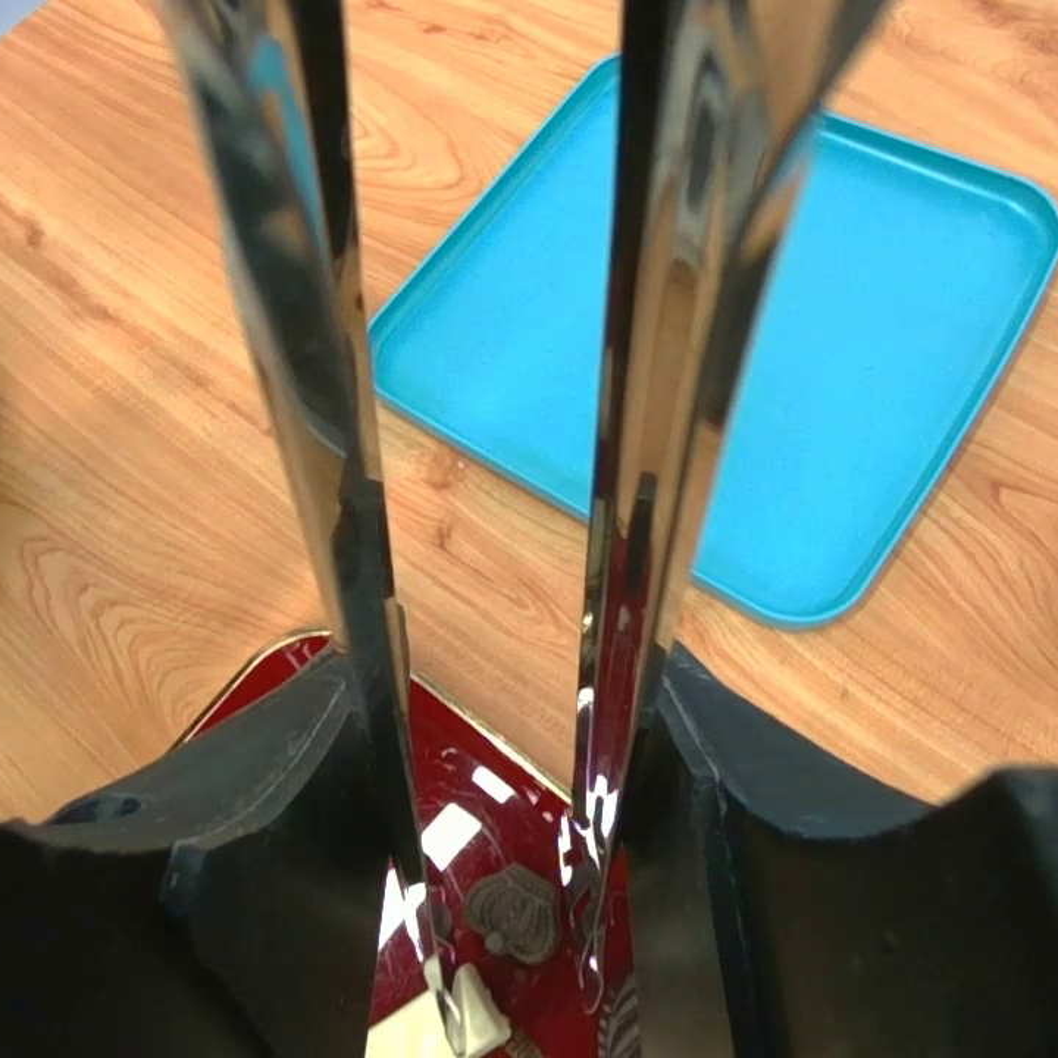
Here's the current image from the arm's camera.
the dark chocolate near (516, 908) width (real): 0.9 inches
